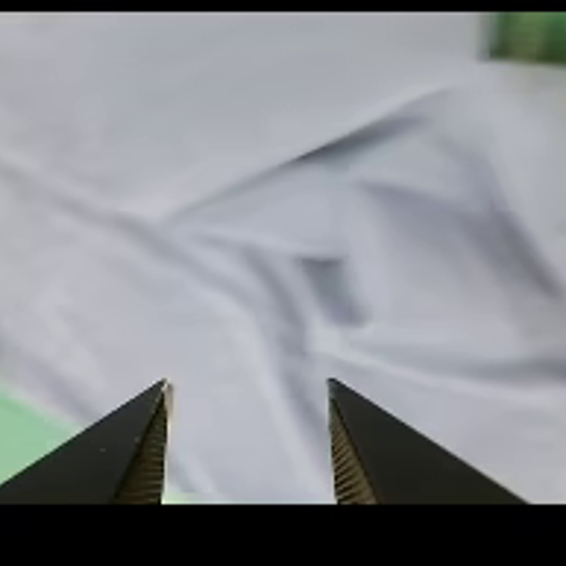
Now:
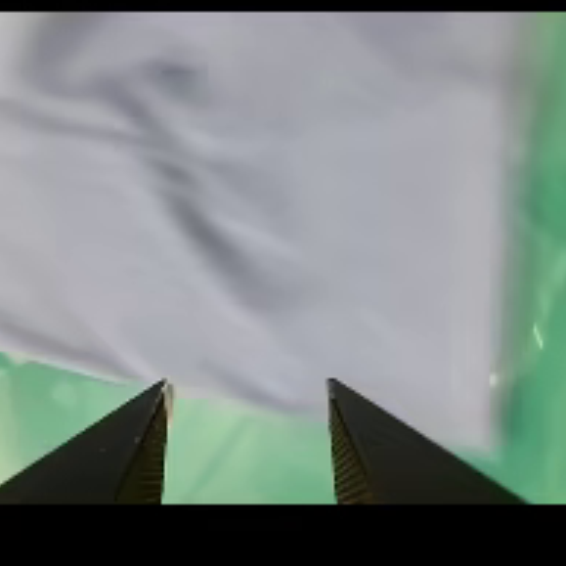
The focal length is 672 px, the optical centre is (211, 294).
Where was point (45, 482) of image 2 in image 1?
on the gripper
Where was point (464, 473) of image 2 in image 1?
on the gripper
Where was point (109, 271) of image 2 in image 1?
[197, 390]
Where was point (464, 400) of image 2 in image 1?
out of view
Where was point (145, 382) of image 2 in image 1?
[193, 489]
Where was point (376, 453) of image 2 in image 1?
on the gripper
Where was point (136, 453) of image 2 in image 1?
on the gripper
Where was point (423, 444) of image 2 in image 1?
on the gripper
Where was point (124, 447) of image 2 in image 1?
on the gripper
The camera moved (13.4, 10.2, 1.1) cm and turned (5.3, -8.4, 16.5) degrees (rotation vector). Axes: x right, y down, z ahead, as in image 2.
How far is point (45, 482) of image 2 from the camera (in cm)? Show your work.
Same point in image 1: it moves with the camera, so can't triangulate
Estimated depth ≈ 11.2 cm
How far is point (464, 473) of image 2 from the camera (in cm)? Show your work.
Same point in image 1: it moves with the camera, so can't triangulate
Estimated depth ≈ 11.3 cm
